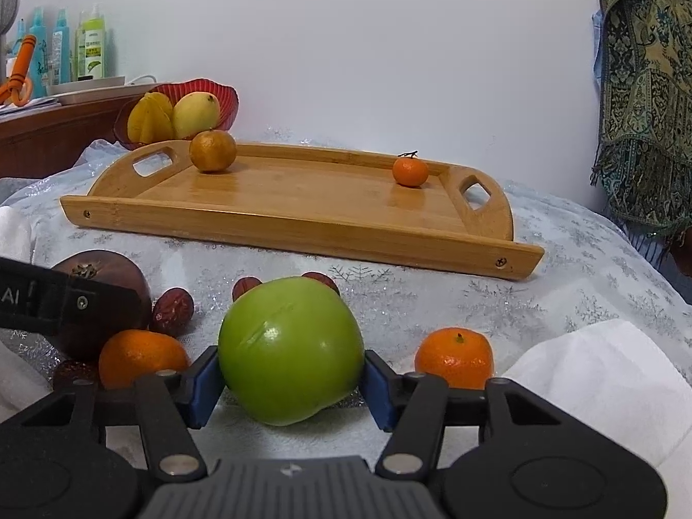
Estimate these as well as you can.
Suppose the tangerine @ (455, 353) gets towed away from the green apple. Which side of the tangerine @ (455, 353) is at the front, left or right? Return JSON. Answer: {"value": "right"}
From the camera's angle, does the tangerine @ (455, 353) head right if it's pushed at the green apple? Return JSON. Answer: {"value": "no"}
